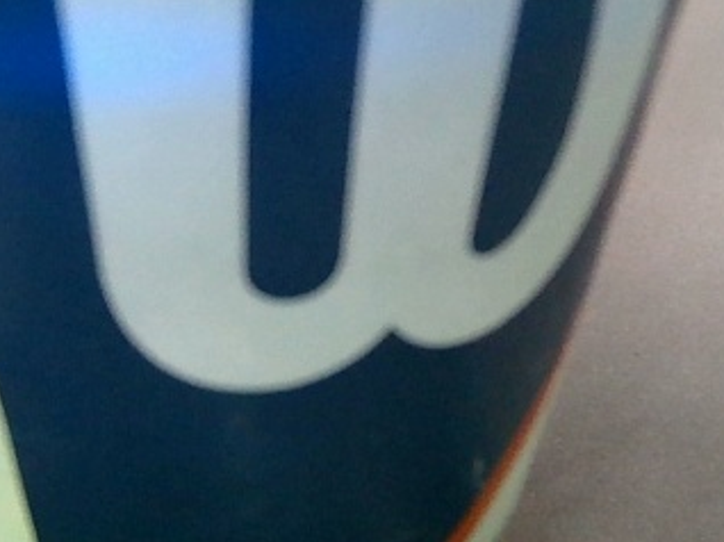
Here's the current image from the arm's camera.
Is it point [602, 426] or point [19, 529] that's closer to the camera?
a) point [19, 529]
b) point [602, 426]
Answer: a
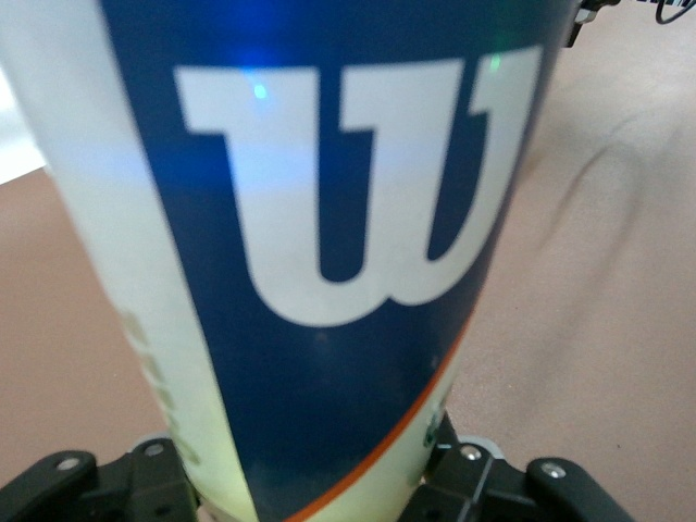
Is it point [8, 348] or point [651, 49] that's closer to the camera?
a) point [8, 348]
b) point [651, 49]
Answer: a
